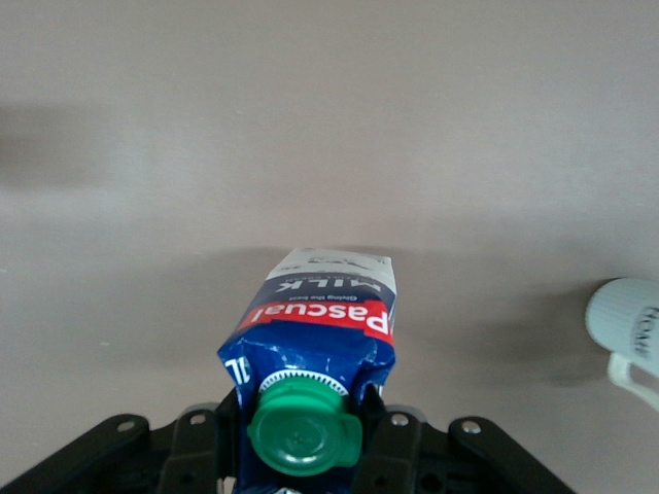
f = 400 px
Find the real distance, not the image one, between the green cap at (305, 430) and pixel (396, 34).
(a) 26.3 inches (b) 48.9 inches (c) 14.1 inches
(c)
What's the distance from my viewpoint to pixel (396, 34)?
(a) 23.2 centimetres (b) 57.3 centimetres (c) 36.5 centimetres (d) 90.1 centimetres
(c)
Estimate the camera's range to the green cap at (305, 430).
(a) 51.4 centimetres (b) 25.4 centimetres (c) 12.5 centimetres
(c)
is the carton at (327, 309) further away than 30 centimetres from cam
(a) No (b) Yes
(a)
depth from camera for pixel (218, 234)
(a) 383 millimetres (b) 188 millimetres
(a)
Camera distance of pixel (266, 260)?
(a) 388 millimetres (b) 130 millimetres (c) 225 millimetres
(a)
